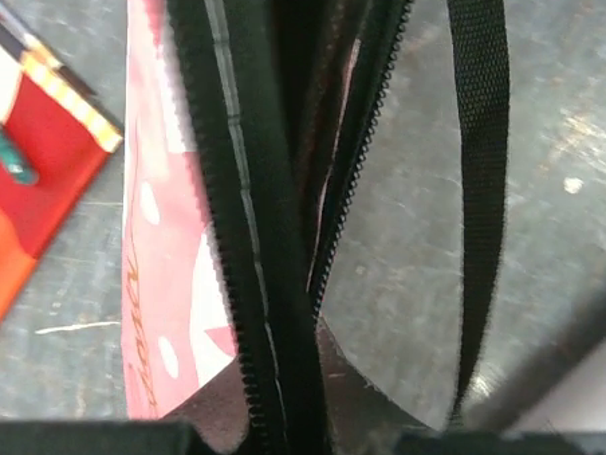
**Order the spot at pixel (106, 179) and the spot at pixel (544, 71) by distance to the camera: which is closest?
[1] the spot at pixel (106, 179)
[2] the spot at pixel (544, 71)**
2

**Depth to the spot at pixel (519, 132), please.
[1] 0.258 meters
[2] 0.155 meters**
1

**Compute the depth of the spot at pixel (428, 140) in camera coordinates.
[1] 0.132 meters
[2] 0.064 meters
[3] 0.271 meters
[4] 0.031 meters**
3

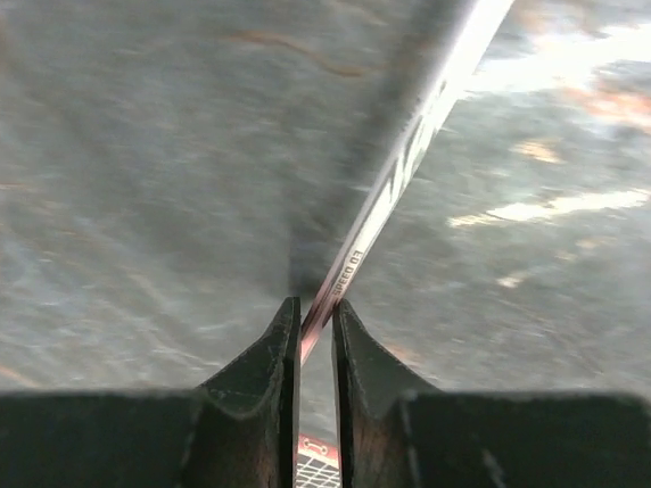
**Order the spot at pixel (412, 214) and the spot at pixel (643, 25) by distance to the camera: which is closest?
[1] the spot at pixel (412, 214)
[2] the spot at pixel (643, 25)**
2

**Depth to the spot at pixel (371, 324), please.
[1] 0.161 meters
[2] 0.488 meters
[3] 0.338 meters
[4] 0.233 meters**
1

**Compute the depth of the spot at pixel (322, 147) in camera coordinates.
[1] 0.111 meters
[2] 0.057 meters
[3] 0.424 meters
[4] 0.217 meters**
1

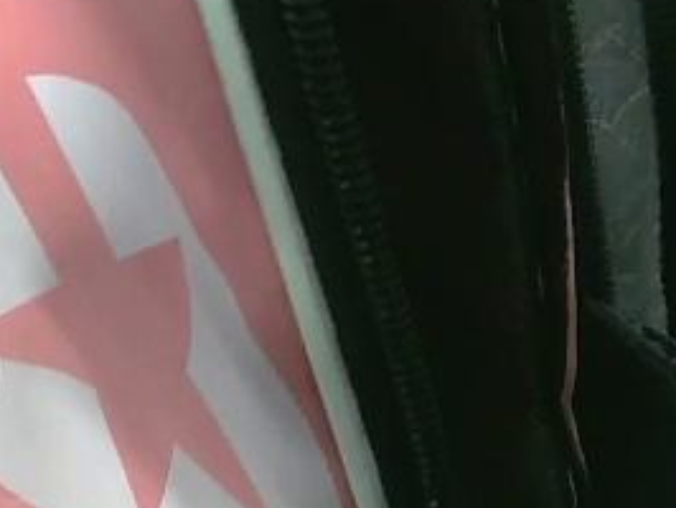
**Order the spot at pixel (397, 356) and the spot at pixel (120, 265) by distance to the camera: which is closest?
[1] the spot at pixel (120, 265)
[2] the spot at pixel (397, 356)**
2

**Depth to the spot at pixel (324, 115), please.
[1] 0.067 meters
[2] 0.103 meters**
2

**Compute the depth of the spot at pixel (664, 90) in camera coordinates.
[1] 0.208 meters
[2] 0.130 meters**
1

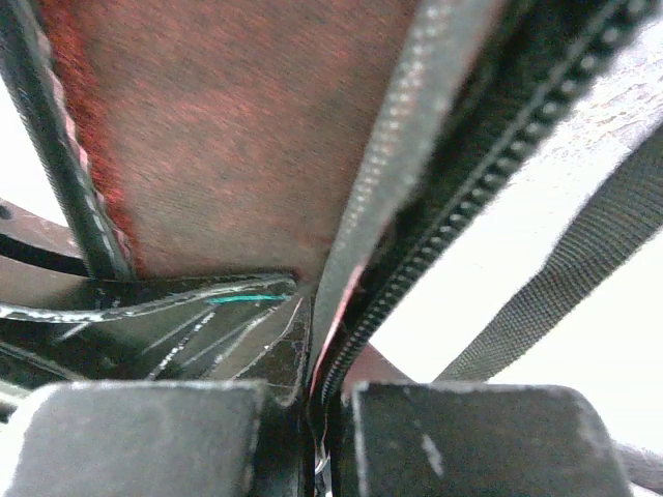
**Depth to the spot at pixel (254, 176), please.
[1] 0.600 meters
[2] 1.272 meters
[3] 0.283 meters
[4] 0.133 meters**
4

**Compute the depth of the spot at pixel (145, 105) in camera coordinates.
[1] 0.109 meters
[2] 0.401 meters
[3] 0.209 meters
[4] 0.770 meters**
1

